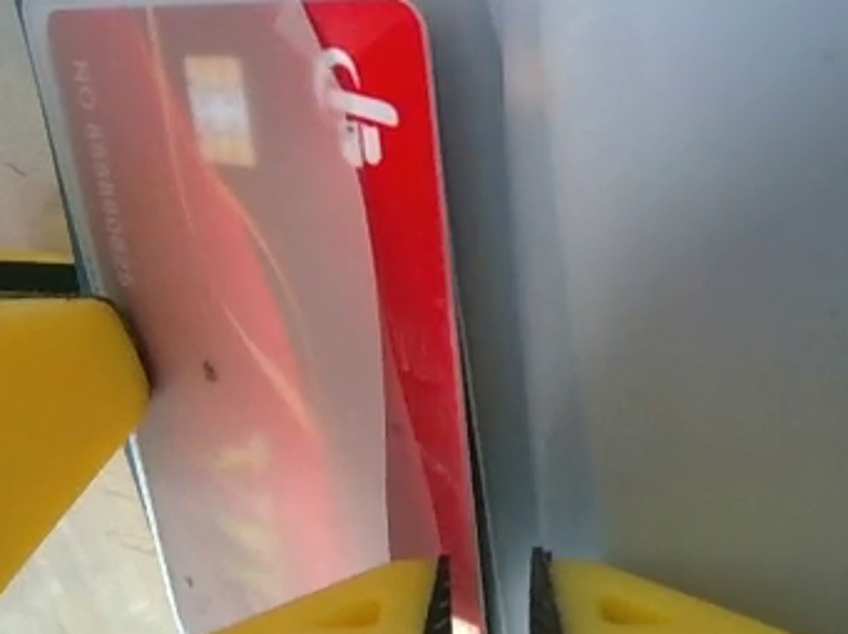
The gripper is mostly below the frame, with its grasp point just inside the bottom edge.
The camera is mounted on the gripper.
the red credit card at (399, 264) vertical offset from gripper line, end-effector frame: Up by 0.03 meters
